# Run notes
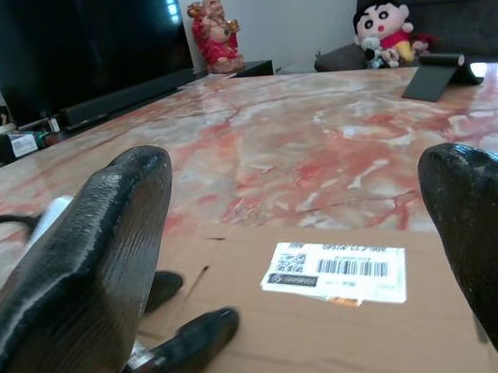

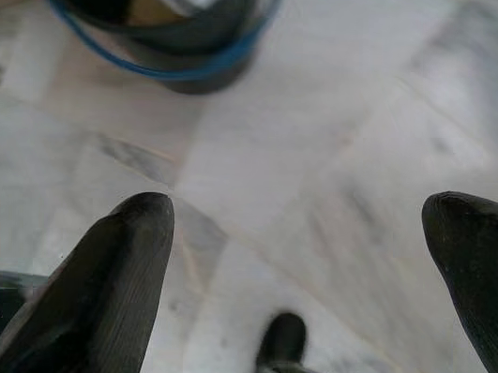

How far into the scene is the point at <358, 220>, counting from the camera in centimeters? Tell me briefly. The point at <358, 220> sits about 62.3 centimetres away.
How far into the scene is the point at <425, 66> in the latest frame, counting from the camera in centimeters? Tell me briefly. Its depth is about 63.5 centimetres.
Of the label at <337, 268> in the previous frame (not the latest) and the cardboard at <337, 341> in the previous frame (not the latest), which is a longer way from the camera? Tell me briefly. I think the label.
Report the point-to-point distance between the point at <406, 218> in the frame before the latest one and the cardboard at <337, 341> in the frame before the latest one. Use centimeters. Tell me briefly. 14.3 centimetres or so.
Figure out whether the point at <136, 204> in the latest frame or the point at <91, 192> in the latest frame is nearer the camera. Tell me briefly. Pretty sure it's the point at <136, 204> in the latest frame.
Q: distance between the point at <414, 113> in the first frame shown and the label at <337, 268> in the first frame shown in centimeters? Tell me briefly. roughly 34.8 centimetres
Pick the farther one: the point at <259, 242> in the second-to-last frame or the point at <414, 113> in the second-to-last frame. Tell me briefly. The more distant is the point at <414, 113> in the second-to-last frame.
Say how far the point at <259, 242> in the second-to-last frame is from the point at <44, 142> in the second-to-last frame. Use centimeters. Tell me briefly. Looks like 119.2 centimetres.
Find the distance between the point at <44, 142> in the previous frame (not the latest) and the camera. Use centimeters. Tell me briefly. Roughly 126.6 centimetres from the viewpoint.
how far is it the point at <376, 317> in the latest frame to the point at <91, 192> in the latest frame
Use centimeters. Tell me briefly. Somewhere around 52.6 centimetres.
